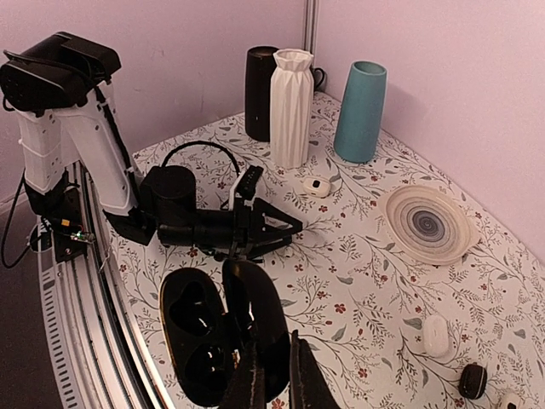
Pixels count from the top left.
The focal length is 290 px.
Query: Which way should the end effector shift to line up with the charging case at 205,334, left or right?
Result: left
